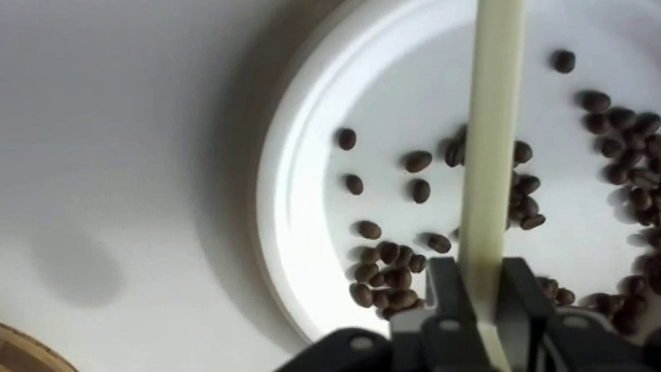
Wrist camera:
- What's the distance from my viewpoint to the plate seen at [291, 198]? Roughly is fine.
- ~27 cm
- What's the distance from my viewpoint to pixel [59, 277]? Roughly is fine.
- ~32 cm
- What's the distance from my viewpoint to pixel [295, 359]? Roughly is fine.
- ~11 cm
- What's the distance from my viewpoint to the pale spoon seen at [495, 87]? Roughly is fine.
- ~15 cm
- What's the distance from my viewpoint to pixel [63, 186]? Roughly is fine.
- ~30 cm
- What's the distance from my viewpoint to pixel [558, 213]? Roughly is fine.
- ~27 cm
